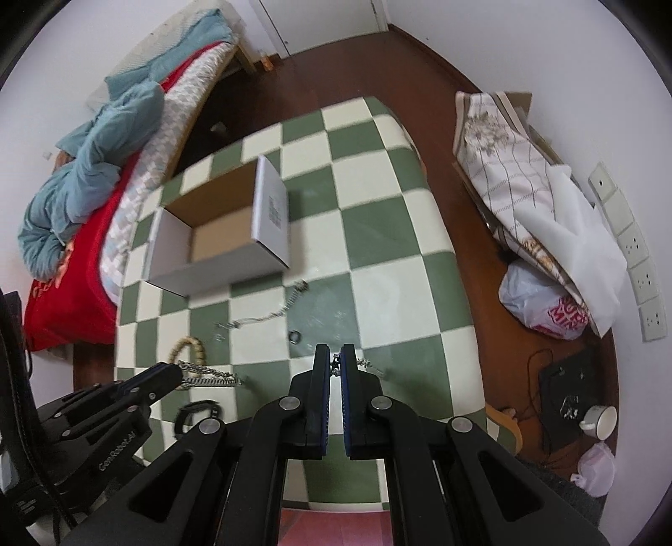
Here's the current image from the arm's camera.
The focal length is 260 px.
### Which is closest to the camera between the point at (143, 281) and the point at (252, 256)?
Closer: the point at (252, 256)

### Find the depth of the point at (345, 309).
It's about 10.1 in away.

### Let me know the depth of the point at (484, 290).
24.5 in, roughly.

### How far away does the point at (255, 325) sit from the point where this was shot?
Close to 11.0 in.

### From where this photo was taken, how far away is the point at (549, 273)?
That's 15.7 in.

